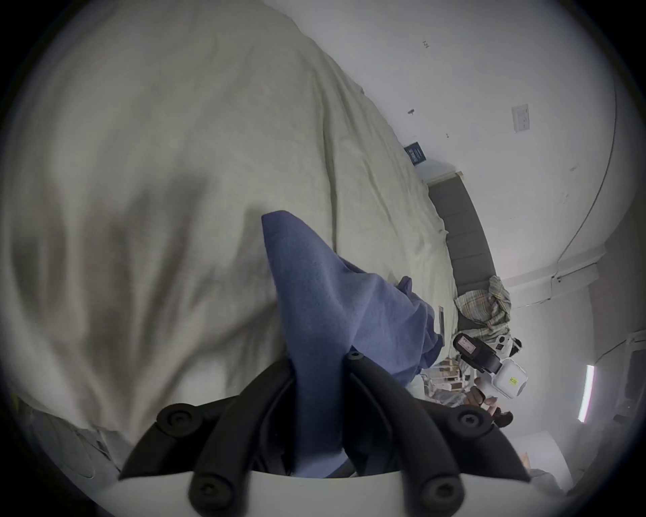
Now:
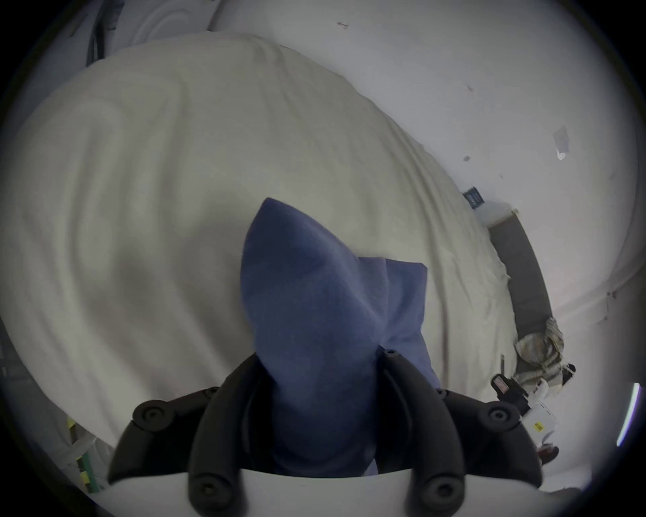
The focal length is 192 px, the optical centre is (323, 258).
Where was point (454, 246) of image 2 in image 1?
[371, 156]
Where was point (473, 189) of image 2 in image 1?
[416, 144]
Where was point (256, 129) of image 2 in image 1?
out of view
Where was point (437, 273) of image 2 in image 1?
[328, 149]
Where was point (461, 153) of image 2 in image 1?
[405, 105]
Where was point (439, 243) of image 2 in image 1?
[342, 134]
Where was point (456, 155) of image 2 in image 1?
[399, 106]
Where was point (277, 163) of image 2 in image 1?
out of view
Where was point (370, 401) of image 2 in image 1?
on the gripper
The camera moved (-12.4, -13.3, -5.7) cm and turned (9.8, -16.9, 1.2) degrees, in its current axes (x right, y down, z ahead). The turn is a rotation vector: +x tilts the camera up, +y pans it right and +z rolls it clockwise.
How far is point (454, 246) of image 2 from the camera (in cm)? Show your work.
Match in image 1: (371, 156)
Lens distortion: too large to triangulate
Depth: about 41.9 cm
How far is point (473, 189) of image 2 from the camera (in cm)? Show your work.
Match in image 1: (416, 144)
Lens distortion: too large to triangulate
Depth: about 98.0 cm
